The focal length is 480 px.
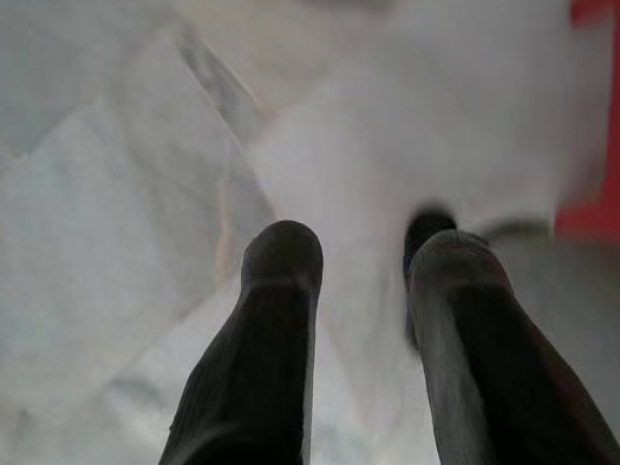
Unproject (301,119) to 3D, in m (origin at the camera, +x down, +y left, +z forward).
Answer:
(-0.148, 0.010, 0.624)

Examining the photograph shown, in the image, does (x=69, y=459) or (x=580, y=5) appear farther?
(x=69, y=459)

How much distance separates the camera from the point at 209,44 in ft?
2.074

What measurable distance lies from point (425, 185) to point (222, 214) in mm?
274

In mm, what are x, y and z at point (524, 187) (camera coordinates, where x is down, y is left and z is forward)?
(-58, -270, 586)

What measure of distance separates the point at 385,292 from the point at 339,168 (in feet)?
0.574

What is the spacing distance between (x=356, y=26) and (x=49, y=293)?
0.580 m

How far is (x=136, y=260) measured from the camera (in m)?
0.689

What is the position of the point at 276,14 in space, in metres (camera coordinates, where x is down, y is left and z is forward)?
(-0.279, 0.042, 0.612)

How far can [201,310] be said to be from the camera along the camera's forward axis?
2.230 ft

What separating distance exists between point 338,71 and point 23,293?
1.853 ft

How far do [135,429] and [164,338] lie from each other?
0.158 metres

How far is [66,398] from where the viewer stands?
74.2 cm

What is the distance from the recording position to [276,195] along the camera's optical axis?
0.641 metres

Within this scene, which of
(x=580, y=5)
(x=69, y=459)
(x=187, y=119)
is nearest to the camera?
(x=580, y=5)

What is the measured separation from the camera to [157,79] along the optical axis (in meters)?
0.652

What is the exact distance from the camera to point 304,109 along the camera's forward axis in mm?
622

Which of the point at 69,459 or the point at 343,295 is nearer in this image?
the point at 343,295

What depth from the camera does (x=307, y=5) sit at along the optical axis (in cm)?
60.5

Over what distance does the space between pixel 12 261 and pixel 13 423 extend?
262 millimetres

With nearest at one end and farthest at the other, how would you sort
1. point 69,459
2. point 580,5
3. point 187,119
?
point 580,5 < point 187,119 < point 69,459

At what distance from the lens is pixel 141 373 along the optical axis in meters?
0.712
